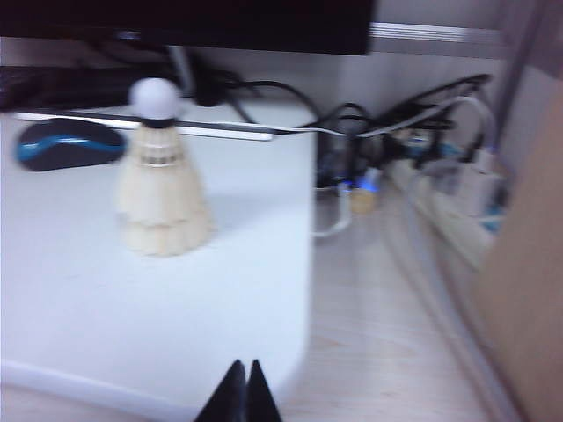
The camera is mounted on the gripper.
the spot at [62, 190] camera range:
33.9 cm.
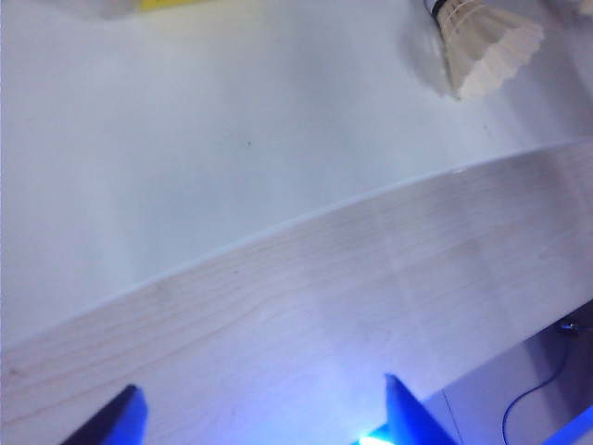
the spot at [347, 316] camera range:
31.2 cm.
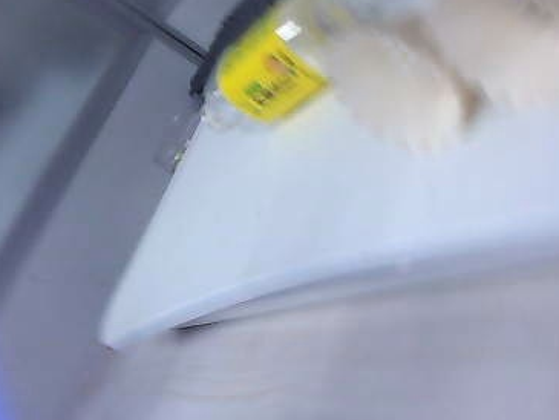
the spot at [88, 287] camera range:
87.9 cm.
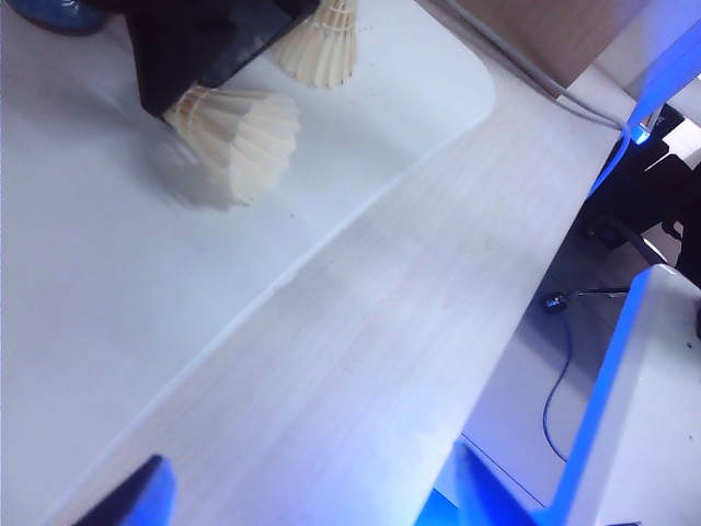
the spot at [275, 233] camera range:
28.7 cm.
